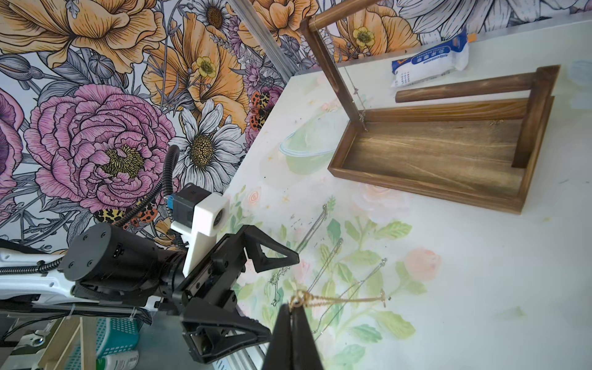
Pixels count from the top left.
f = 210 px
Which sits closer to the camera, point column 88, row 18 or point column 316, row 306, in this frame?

Point column 316, row 306

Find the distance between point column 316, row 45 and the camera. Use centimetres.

~34.8 centimeters

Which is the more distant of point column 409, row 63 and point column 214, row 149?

Point column 214, row 149

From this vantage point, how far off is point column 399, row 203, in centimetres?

~37.9 centimeters

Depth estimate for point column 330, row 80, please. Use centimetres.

~39.9 centimeters

